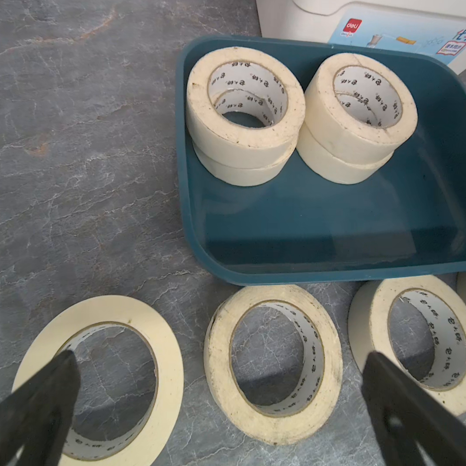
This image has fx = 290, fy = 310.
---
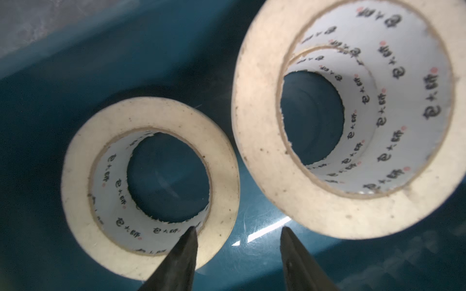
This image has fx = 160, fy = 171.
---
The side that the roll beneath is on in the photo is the left.
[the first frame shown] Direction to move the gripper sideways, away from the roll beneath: left.
